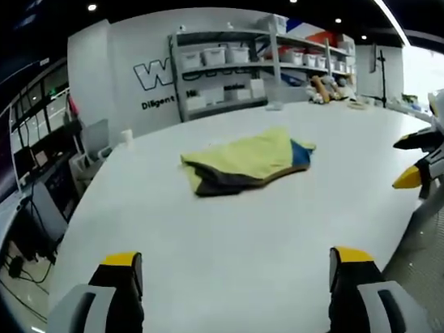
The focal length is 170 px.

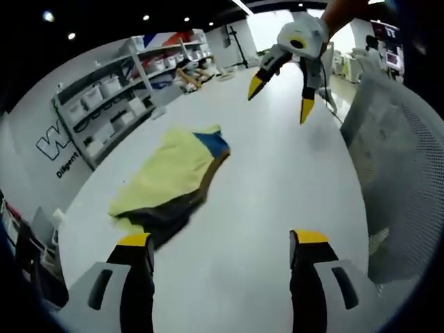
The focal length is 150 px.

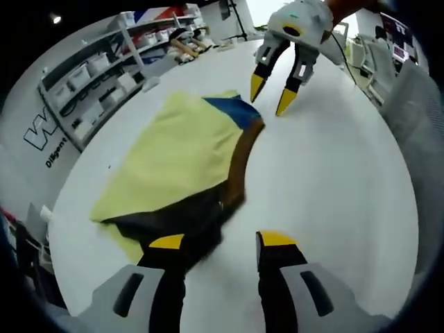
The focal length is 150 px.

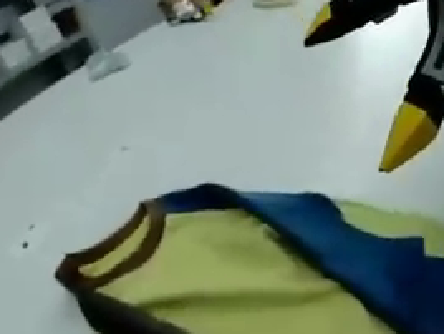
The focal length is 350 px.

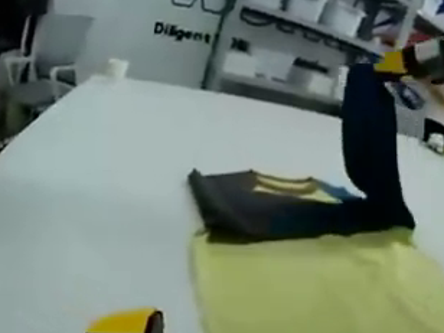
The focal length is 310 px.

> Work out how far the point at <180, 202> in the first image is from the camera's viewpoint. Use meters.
0.33 m
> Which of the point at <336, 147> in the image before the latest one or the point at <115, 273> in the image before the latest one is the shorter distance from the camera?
The point at <115, 273> in the image before the latest one
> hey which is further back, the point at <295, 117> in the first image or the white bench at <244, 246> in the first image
The point at <295, 117> in the first image
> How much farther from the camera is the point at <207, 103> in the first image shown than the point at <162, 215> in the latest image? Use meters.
1.96 m
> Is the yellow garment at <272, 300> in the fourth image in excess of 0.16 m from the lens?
Yes
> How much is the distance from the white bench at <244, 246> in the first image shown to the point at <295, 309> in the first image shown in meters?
0.11 m
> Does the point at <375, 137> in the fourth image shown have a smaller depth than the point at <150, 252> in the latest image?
No
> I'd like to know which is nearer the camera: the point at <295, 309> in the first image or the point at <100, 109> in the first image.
The point at <295, 309> in the first image
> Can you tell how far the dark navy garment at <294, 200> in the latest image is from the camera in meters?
0.47 m
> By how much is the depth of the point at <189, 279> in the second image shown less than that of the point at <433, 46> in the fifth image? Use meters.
0.10 m
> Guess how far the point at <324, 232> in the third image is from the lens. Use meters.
0.10 m
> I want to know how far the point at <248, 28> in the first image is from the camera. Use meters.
2.47 m
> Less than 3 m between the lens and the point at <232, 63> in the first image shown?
Yes
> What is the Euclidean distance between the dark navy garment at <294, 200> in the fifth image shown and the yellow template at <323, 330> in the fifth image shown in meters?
0.25 m
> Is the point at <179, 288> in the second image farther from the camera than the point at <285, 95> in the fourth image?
No
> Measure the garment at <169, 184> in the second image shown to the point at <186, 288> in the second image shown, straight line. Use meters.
0.20 m
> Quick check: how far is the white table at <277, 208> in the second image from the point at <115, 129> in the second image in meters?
2.59 m
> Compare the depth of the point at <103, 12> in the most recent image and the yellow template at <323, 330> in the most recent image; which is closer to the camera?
The yellow template at <323, 330> in the most recent image
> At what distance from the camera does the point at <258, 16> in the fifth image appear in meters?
2.60 m
